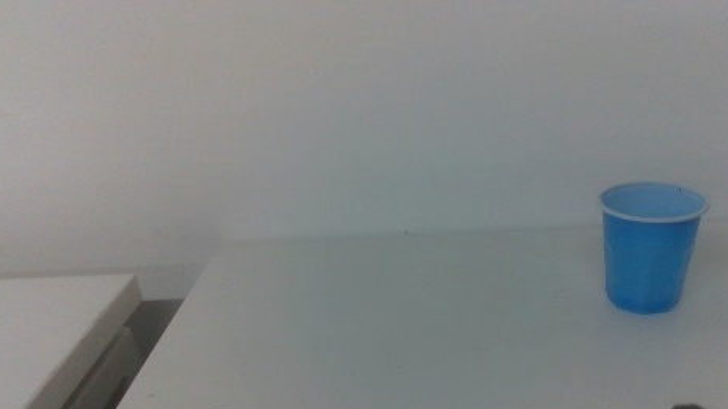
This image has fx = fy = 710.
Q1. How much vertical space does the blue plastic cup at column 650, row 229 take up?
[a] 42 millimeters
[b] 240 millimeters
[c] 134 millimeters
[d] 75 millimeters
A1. d

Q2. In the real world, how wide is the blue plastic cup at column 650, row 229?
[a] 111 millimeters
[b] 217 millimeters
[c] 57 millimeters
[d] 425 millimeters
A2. c

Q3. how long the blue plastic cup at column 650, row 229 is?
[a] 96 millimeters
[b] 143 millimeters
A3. a

